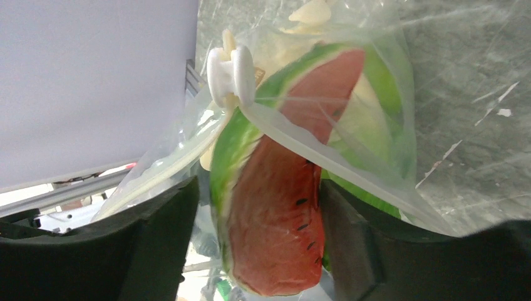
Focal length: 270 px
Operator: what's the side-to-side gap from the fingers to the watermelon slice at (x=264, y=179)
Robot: 0.3 centimeters to the right, approximately.
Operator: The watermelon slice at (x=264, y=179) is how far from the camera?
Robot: It's roughly 13.3 centimeters from the lens.
